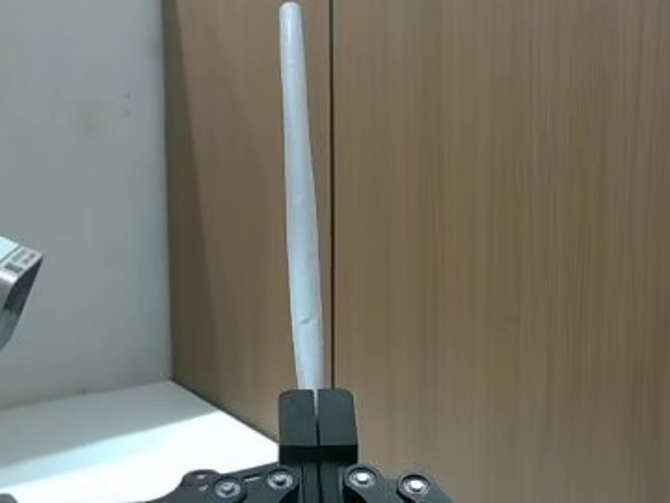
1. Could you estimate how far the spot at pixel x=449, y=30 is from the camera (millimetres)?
Around 546 mm.
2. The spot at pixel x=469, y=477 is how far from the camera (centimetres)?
Around 57.8 cm.
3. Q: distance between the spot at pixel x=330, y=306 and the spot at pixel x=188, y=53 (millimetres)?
Around 380 mm.
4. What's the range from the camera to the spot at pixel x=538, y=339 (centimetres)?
Around 51.2 cm.
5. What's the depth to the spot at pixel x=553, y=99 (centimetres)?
Around 48.2 cm.
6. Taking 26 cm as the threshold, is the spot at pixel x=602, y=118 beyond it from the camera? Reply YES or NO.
YES.
